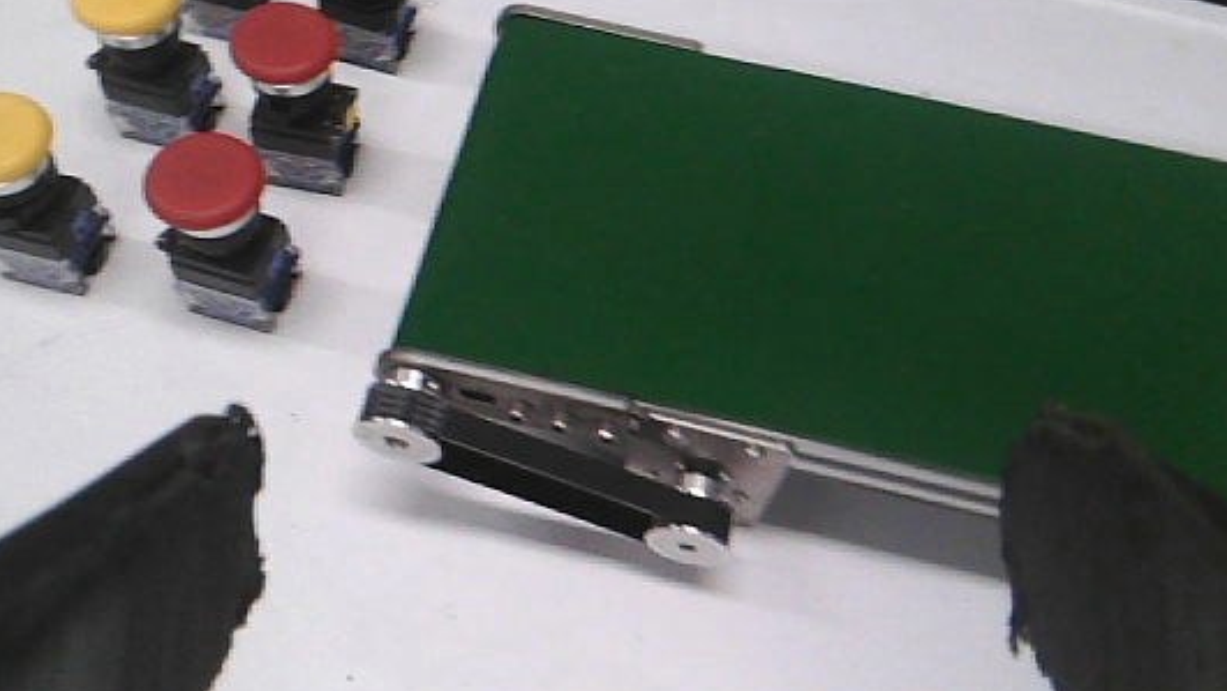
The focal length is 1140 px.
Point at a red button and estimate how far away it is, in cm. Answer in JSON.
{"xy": [285, 42], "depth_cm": 41.2}
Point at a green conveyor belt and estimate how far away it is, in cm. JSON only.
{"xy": [869, 269], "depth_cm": 39.1}
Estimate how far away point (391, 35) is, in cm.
48.9
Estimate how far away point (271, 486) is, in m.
0.398
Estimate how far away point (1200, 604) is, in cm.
8.4
